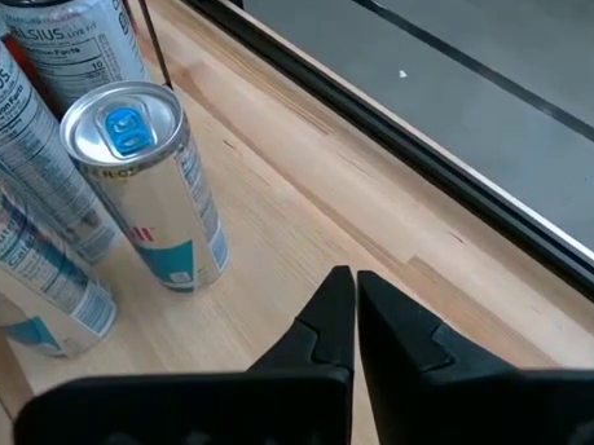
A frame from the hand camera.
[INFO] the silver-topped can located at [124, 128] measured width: 1.9 in
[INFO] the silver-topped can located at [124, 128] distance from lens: 7.1 in
